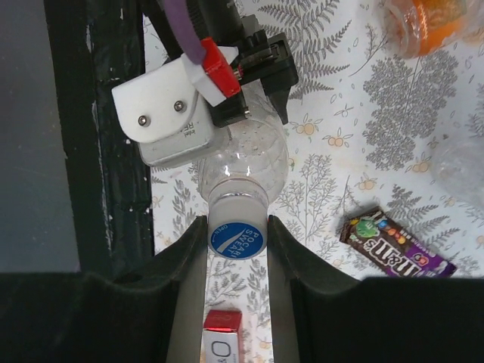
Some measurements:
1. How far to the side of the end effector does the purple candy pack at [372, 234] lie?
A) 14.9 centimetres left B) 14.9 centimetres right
B) 14.9 centimetres right
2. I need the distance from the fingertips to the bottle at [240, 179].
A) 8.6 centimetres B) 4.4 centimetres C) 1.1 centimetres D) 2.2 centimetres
D) 2.2 centimetres
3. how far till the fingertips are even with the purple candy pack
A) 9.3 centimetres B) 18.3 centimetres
A) 9.3 centimetres
